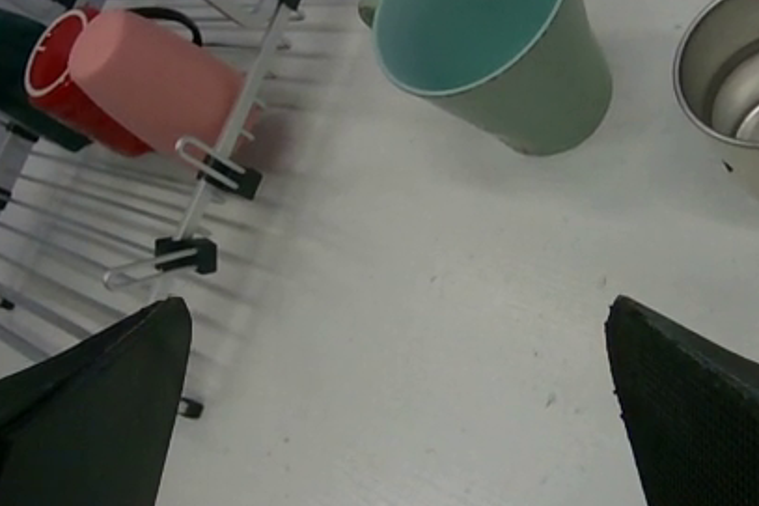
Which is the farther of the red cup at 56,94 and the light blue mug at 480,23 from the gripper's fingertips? red cup
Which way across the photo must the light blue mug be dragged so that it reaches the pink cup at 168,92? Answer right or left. left
